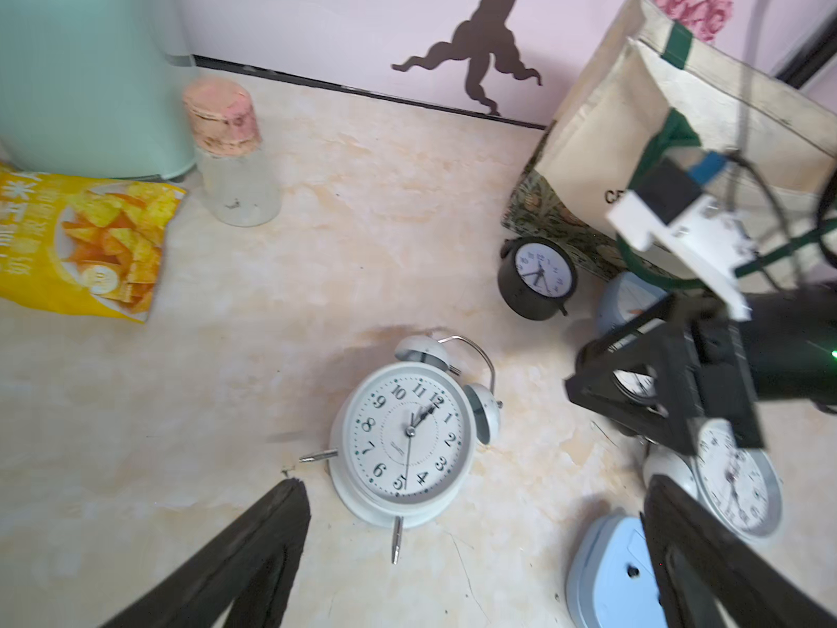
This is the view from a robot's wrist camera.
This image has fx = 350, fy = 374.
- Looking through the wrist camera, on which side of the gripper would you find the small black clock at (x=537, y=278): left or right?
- Right.
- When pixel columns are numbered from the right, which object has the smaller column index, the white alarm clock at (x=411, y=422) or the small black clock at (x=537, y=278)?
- The small black clock.
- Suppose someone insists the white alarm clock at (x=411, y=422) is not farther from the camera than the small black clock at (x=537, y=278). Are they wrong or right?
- Right.
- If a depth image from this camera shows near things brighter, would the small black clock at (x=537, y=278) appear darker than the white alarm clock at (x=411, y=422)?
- Yes.
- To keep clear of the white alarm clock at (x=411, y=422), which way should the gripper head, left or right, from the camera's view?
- Right.
